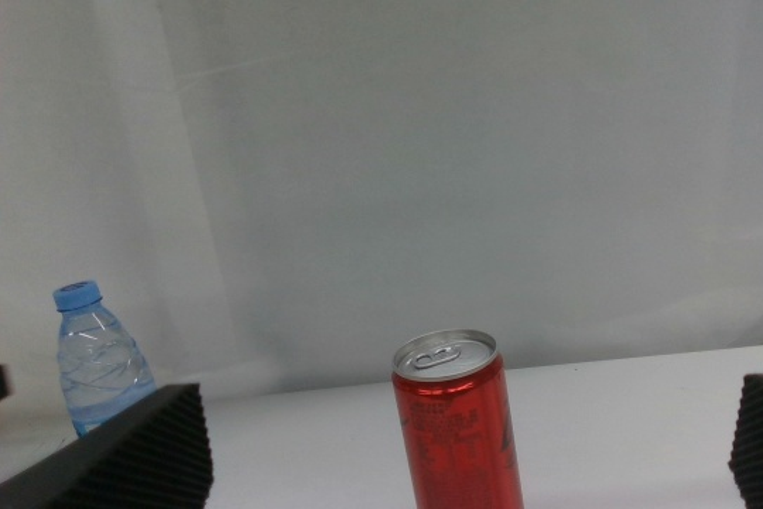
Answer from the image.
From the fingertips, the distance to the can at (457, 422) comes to eighteen centimetres.
